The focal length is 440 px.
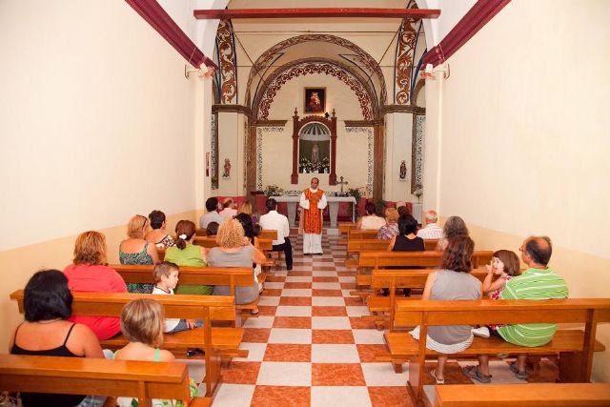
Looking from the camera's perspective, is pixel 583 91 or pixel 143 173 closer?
pixel 583 91

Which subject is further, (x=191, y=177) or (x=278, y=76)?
(x=278, y=76)

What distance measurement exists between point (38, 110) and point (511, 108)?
14.3ft

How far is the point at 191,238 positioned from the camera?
4.15 meters

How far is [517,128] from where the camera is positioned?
14.6 feet

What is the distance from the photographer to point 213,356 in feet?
10.3

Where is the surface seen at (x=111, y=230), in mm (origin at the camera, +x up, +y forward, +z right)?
(-275, 4566, -1992)

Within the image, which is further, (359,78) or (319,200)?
(359,78)

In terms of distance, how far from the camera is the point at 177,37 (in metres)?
6.41

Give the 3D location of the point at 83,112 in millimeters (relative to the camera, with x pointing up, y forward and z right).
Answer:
(818, 3998, -2002)

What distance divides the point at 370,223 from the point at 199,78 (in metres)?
3.80

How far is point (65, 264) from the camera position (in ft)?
12.2

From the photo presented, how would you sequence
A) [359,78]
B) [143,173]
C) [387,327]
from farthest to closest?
[359,78], [143,173], [387,327]

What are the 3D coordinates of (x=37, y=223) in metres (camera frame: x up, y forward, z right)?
(-0.15, 3.36, -2.03)

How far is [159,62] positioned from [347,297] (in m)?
3.97

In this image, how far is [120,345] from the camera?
3.10 meters

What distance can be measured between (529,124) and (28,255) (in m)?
4.41

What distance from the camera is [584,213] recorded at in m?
3.34

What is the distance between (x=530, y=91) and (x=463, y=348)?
2582mm

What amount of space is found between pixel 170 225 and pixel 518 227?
178 inches

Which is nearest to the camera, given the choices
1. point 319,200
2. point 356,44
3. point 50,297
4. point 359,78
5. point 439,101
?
point 50,297

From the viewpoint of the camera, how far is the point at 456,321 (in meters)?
2.70

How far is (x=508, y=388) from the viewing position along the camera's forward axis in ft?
6.12
